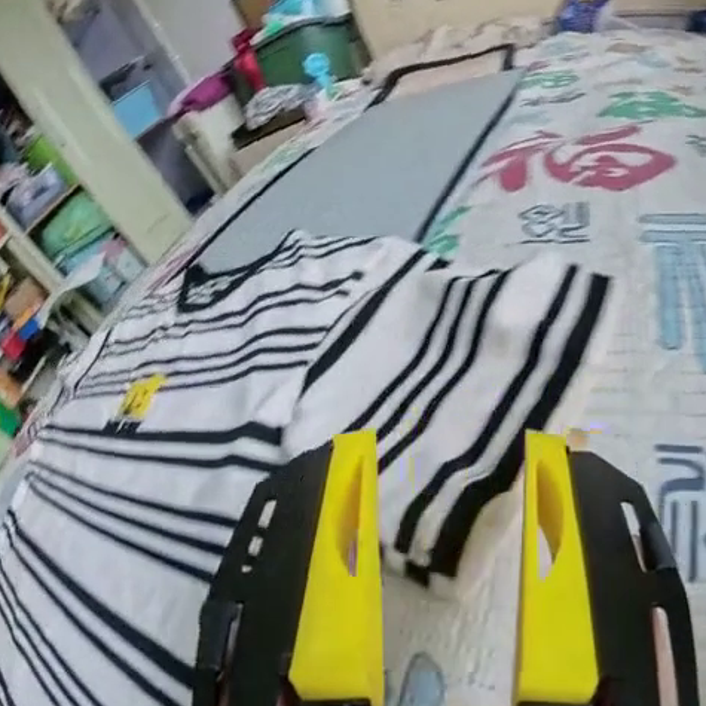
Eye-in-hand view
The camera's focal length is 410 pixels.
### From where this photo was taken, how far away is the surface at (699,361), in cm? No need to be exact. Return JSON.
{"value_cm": 32}

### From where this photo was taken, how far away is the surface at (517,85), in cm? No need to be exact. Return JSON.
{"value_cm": 137}

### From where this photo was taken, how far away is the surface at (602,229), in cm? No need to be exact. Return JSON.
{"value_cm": 52}

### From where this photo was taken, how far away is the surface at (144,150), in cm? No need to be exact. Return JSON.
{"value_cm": 418}

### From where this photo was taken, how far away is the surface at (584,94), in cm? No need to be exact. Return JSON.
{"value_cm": 105}

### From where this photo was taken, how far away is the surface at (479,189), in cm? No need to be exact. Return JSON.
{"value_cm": 75}

